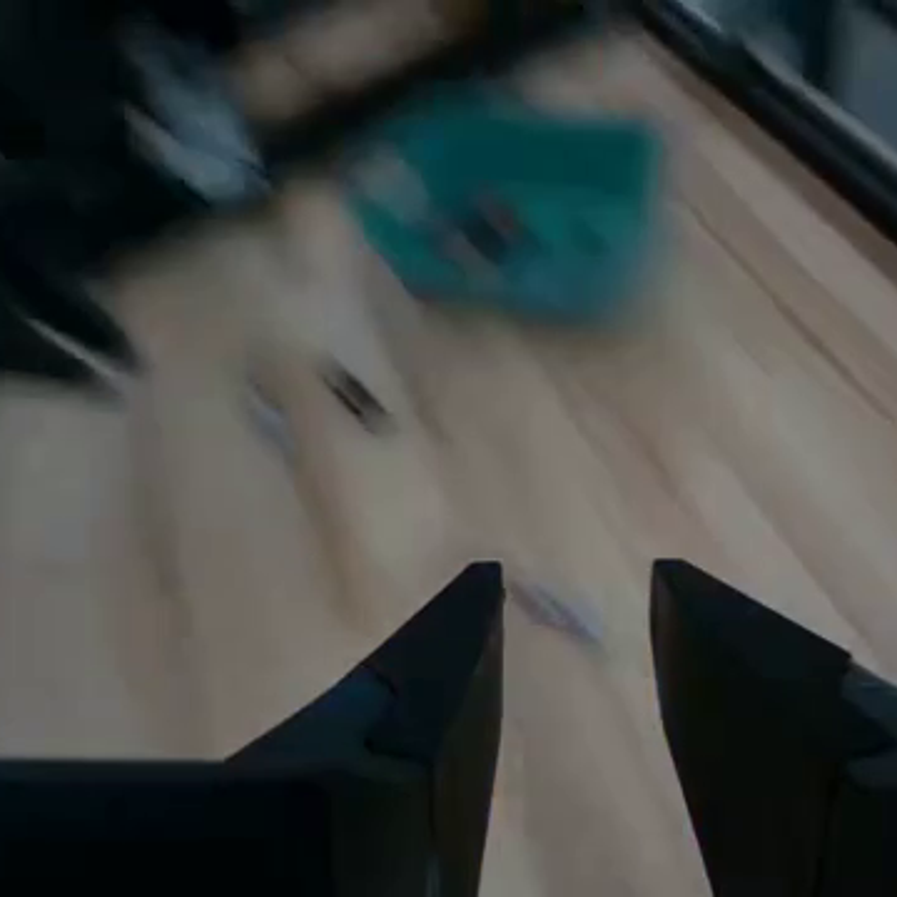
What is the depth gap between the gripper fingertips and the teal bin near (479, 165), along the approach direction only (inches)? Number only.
15.8
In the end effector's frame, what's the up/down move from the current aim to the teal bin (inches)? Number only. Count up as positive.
+1.8
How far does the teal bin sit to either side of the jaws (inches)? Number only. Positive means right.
-0.7
